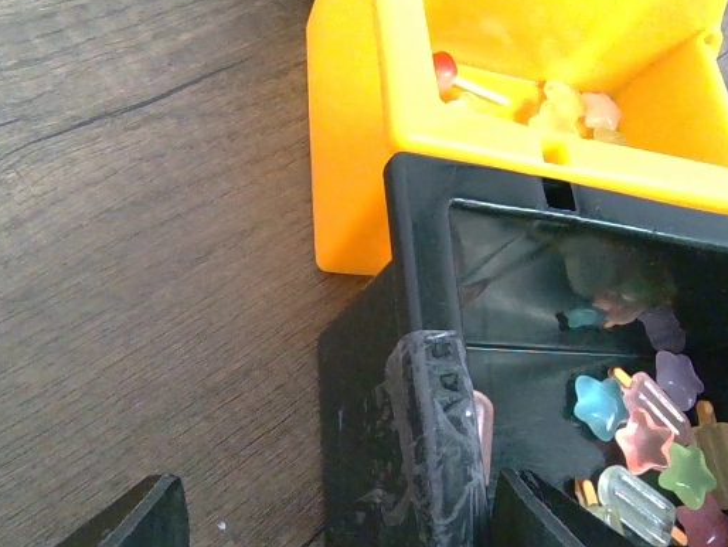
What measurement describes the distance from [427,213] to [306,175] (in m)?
0.10

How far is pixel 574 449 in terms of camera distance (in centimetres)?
17.9

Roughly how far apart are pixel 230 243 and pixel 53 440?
0.07 m

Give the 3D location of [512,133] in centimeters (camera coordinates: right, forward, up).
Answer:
(2.8, 10.9, 2.7)

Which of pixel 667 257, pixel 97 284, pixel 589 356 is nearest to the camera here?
pixel 667 257

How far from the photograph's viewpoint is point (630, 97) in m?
0.24

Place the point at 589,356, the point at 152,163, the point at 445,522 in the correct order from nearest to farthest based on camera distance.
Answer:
the point at 445,522
the point at 152,163
the point at 589,356

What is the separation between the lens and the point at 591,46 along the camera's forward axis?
223 mm

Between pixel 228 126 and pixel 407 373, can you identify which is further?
pixel 228 126

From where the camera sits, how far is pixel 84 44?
0.17 metres

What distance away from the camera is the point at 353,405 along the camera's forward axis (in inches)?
4.85

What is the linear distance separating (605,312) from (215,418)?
0.11m

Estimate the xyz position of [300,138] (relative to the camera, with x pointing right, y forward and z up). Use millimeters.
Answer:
(-22, 192, 46)

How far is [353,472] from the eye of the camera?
4.78 inches

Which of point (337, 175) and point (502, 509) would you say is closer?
point (502, 509)

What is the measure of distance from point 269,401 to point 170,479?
0.07m

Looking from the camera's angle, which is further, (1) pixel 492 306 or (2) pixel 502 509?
(1) pixel 492 306

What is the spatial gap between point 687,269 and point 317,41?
131 mm

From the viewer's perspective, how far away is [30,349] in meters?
0.13

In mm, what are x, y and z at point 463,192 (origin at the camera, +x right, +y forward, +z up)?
(18, 101, 14)

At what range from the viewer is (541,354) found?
0.19 meters

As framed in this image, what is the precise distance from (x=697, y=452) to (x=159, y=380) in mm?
177

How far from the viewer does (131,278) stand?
15.1 centimetres
